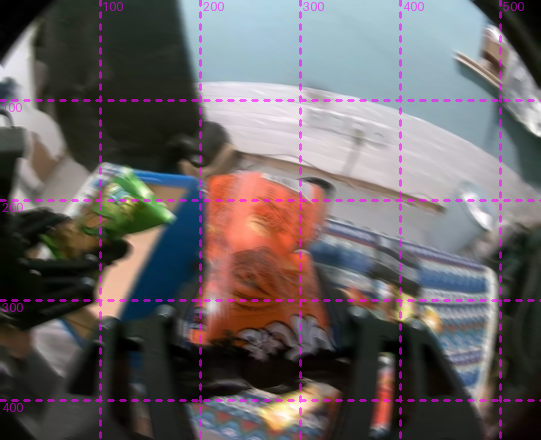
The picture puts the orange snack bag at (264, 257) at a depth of 0.086 meters.
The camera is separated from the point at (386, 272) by 0.263 meters.
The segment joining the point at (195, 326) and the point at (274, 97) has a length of 0.848 meters.
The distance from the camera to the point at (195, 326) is 0.068 meters.
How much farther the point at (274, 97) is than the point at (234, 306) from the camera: 0.659 meters.
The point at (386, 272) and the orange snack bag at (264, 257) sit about 0.263 meters from each other.
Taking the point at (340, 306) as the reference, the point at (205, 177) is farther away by 0.802 meters.
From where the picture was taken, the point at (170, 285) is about 0.281 meters away.
